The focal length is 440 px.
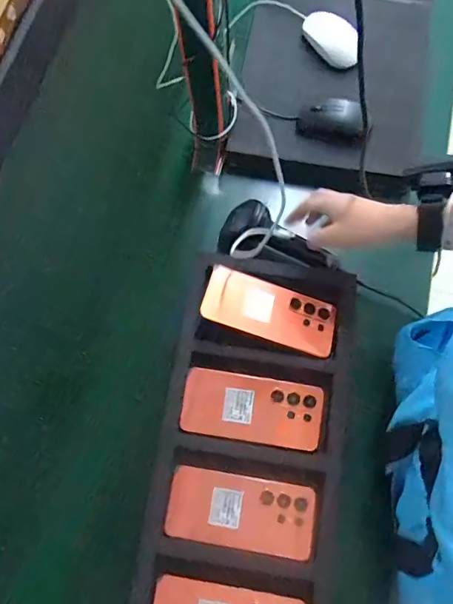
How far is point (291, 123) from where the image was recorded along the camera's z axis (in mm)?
659

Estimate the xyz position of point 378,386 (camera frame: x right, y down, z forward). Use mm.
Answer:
(185, 103, 533)

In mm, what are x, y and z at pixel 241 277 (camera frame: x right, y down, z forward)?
(20, -32, 569)

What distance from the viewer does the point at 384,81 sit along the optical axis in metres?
0.85

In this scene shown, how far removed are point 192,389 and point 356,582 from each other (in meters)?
0.28

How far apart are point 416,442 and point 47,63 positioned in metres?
0.60

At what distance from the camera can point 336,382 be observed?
0.54 m

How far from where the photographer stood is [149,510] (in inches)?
20.06

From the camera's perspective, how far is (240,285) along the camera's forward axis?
56.5 cm

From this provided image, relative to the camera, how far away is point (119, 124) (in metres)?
0.61

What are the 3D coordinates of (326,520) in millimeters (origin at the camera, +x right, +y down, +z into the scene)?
(114, 251, 503)

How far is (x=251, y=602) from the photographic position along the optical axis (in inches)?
19.02

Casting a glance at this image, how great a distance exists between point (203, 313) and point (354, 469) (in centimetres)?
25.8

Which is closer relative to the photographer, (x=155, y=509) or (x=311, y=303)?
(x=155, y=509)

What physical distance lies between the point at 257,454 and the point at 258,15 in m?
0.69

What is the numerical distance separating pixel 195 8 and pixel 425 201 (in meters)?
0.32

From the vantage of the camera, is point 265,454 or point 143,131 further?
point 143,131

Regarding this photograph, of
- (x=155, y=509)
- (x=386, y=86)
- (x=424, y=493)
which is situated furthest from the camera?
(x=386, y=86)

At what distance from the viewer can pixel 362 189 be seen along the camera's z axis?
2.201 ft

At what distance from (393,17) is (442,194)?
482 millimetres

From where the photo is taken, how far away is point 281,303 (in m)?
0.56

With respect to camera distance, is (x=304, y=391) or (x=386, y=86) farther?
(x=386, y=86)

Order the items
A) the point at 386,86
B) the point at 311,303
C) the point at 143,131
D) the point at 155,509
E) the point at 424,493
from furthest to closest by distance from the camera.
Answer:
the point at 386,86, the point at 143,131, the point at 311,303, the point at 155,509, the point at 424,493
